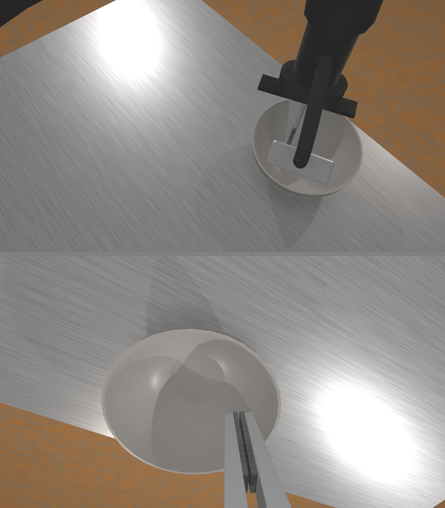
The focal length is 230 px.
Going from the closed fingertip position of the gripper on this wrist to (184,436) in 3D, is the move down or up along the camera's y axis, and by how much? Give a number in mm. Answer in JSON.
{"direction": "down", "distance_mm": 59}

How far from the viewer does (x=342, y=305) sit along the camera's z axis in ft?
0.900

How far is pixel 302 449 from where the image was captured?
390mm

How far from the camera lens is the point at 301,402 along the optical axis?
342 mm

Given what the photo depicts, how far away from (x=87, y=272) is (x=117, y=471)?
1543 millimetres

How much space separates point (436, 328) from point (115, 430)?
41.0cm

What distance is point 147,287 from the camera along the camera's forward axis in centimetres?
25.5

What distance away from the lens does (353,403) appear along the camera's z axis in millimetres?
347

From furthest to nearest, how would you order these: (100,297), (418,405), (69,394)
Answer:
(418,405), (69,394), (100,297)

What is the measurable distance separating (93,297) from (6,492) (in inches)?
79.93

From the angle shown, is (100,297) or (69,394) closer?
(100,297)

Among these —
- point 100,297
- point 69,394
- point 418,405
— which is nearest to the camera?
point 100,297

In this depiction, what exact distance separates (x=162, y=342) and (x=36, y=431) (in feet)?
4.891

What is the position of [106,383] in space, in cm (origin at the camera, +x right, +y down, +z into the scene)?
(-11.1, 0.1, 22.0)

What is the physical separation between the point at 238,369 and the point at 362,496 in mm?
398

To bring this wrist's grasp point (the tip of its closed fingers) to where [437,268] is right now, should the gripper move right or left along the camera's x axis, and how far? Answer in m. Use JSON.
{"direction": "right", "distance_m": 0.234}

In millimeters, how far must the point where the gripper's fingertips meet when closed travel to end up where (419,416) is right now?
404

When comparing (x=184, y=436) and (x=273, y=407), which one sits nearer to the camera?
(x=273, y=407)

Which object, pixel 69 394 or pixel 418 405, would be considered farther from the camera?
pixel 418 405

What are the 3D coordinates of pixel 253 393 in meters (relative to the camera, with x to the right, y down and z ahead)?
(0.040, 0.014, 0.293)

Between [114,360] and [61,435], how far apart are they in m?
1.355

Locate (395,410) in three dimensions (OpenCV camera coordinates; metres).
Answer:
(0.269, 0.045, 0.358)

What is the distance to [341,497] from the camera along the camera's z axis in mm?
461

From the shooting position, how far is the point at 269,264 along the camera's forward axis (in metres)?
0.249

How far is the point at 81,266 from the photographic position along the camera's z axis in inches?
9.51

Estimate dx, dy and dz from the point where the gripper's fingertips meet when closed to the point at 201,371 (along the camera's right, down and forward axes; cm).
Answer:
(-3.4, -3.1, 20.0)

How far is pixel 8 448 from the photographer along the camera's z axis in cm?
136.9
